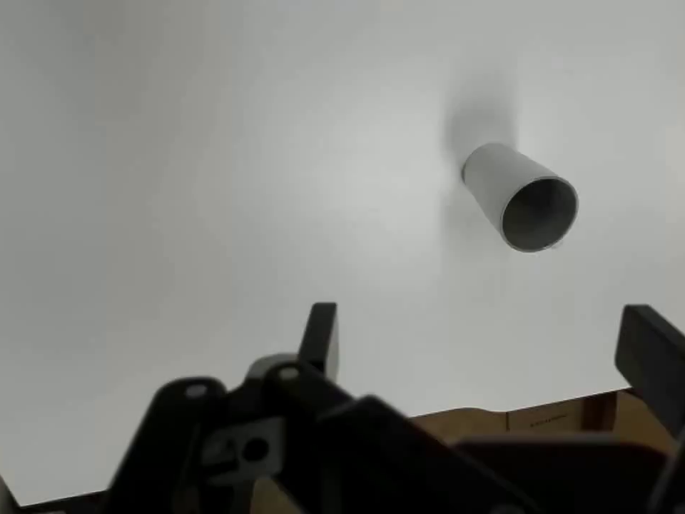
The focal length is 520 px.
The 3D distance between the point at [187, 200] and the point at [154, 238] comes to 61 mm.
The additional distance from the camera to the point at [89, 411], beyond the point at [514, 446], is 632 mm.
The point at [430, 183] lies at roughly 627 mm from the camera.
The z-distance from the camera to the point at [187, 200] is 592 mm.
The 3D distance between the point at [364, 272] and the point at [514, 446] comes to 587 mm.
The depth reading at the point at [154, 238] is 609 mm.
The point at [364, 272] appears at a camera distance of 678 mm.
